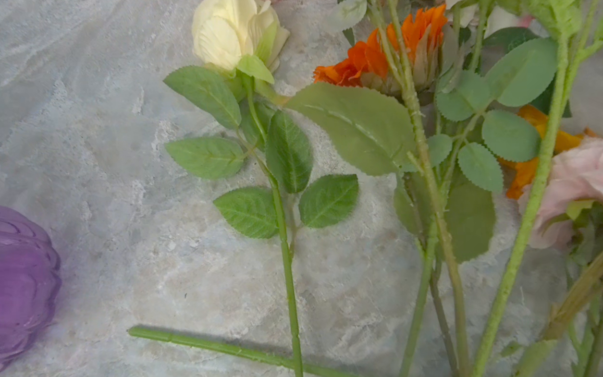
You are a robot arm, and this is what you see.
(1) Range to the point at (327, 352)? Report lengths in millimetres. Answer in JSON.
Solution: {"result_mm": 195}
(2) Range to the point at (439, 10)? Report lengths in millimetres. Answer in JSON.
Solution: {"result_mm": 205}
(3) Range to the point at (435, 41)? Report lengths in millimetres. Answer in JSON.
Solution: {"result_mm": 207}
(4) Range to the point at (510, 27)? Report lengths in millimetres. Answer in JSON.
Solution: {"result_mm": 243}
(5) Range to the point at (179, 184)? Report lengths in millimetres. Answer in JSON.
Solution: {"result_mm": 247}
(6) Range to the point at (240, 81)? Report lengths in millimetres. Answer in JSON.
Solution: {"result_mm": 247}
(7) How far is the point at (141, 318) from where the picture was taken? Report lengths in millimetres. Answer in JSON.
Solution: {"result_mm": 212}
